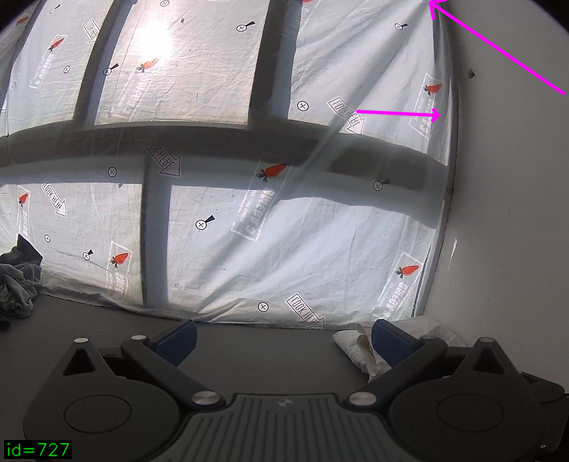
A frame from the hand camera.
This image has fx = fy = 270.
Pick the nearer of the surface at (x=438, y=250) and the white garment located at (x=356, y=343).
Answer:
The white garment located at (x=356, y=343).
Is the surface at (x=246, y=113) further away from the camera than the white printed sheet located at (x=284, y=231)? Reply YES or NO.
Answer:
NO.
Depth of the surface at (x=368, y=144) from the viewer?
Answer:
Around 62.0cm.
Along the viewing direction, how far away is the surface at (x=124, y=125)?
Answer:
Around 53.8cm.
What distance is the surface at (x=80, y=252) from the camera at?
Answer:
Around 64.0cm.
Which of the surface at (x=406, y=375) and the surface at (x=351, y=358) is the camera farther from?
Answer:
The surface at (x=351, y=358).
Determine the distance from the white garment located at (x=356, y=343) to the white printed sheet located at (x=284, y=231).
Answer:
Around 32.9cm.
